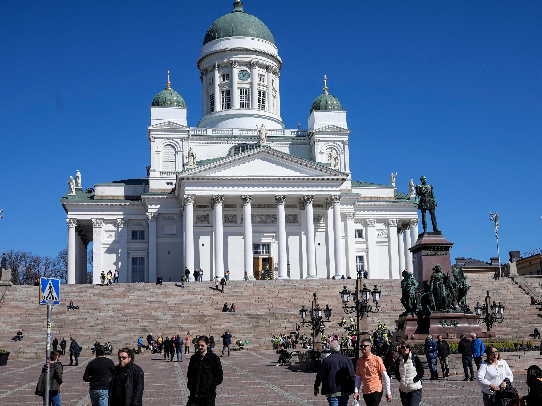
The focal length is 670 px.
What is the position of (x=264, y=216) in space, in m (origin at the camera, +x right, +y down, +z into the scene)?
(-0.58, 1.23, 62.90)

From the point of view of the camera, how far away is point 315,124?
2777 inches

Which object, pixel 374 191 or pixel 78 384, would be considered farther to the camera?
pixel 374 191

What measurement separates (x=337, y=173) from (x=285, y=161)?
481 cm

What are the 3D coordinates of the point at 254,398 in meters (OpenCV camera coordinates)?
(-0.42, 4.94, 16.78)

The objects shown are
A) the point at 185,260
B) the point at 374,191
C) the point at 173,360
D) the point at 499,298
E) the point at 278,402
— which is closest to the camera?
the point at 278,402

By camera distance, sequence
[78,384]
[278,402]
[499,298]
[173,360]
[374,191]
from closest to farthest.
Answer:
[278,402] < [78,384] < [173,360] < [499,298] < [374,191]

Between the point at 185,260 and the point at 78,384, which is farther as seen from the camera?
the point at 185,260

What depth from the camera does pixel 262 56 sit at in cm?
7565

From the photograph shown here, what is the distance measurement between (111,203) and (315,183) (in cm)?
1979

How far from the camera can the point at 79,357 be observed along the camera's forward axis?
36058 mm

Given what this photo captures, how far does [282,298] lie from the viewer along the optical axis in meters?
46.5

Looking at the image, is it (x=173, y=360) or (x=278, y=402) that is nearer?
(x=278, y=402)

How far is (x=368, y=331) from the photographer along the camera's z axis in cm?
2962

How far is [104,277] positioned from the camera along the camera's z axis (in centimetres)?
5817

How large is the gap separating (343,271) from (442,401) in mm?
44193

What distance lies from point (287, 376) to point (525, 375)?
7787 mm

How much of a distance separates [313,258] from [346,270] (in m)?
8.10

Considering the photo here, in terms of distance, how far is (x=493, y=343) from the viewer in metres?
22.9

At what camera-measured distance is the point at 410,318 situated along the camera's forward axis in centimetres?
2296

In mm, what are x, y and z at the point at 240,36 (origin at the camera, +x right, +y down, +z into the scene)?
(-3451, -18821, 75948)

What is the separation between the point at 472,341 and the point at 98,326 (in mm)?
26145

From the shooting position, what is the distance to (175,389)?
1936 centimetres
